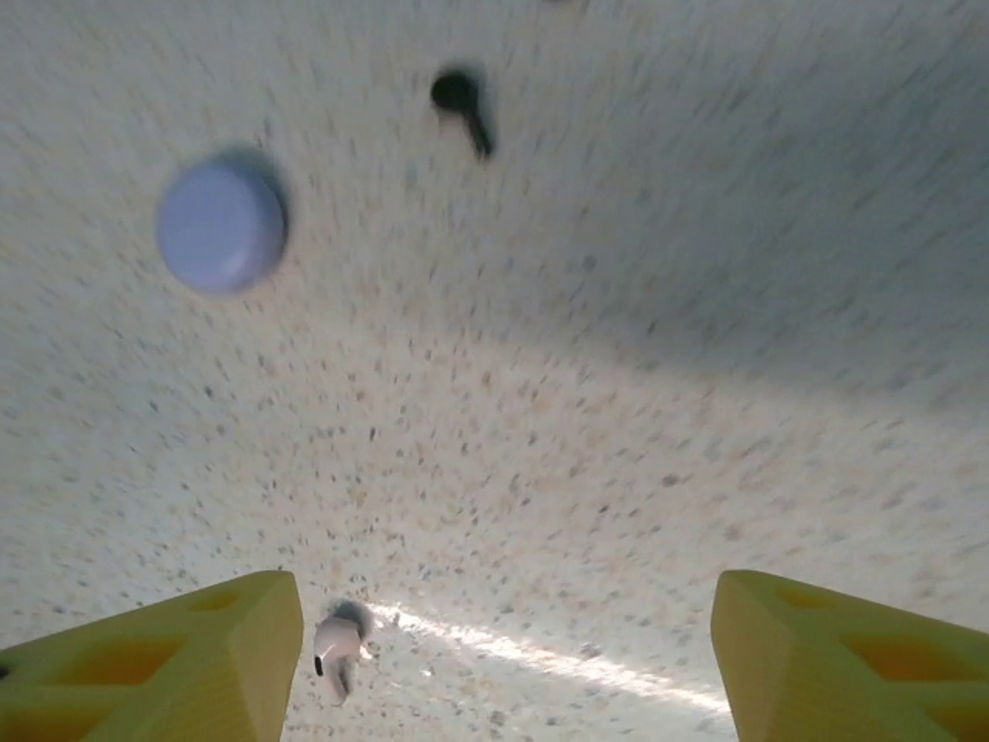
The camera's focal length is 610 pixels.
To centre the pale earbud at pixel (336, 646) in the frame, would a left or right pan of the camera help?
Left.
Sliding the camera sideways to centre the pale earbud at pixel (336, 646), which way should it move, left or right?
Left.
